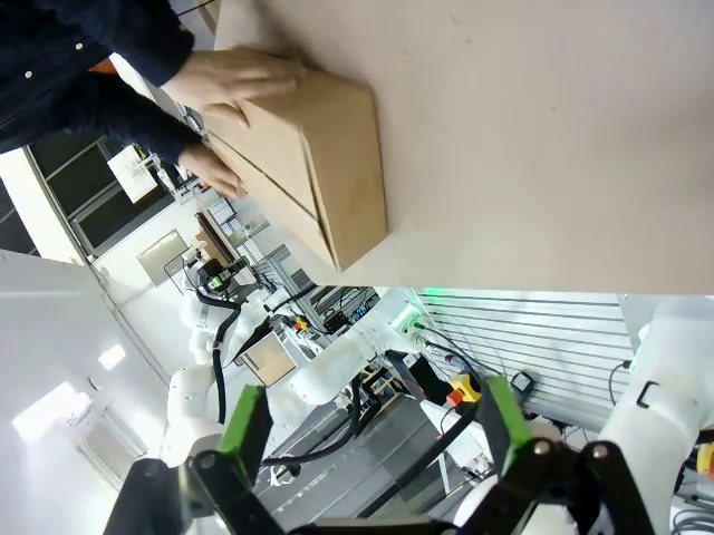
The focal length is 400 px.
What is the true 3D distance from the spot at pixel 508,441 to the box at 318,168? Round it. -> 0.39 m
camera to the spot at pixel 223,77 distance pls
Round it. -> 0.44 m
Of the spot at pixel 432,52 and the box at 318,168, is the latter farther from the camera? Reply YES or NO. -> YES
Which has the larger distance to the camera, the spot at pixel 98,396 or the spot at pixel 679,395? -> The spot at pixel 98,396
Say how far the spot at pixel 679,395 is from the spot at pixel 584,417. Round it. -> 0.47 m
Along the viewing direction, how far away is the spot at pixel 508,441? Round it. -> 0.11 m
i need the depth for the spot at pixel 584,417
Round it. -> 0.73 m
